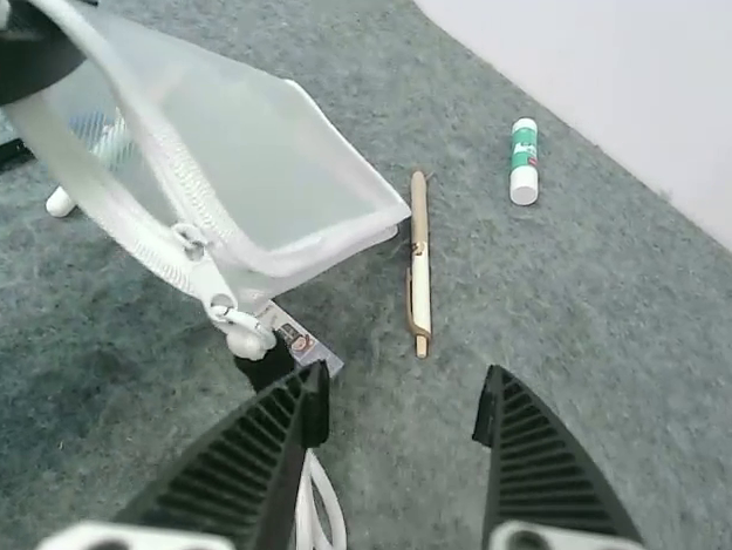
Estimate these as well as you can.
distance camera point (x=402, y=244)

roughly 0.339 metres

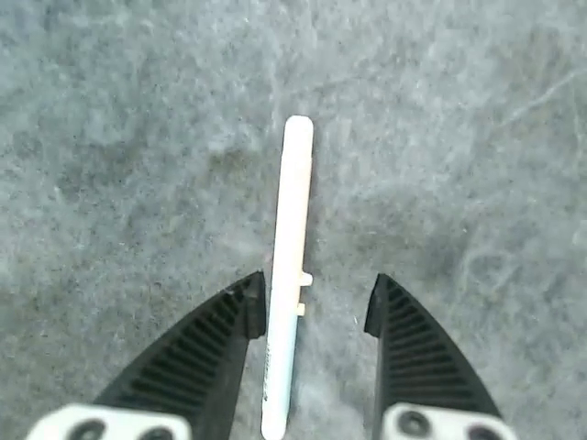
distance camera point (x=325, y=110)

roughly 0.167 metres

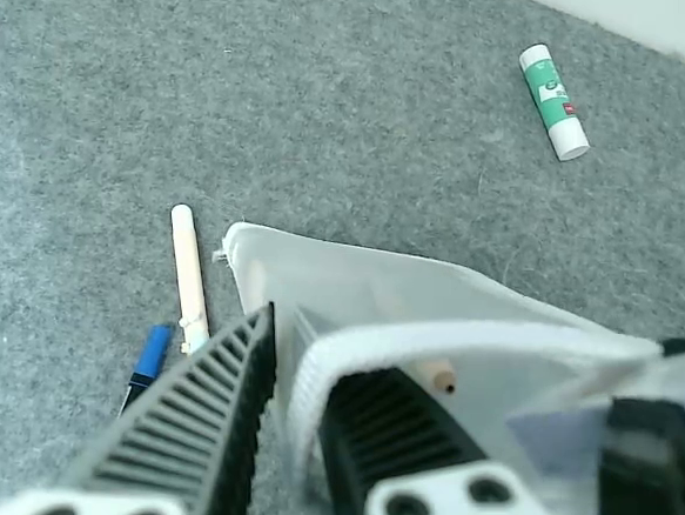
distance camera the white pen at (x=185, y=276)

roughly 0.318 metres

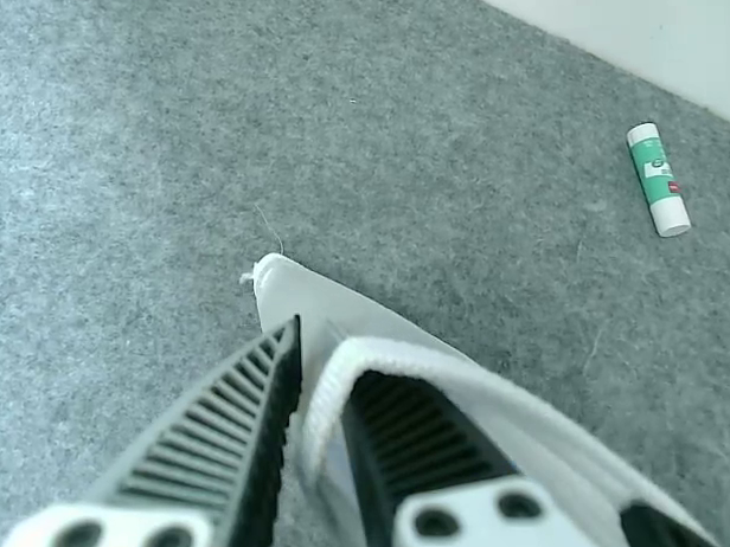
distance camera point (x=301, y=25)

roughly 0.423 metres

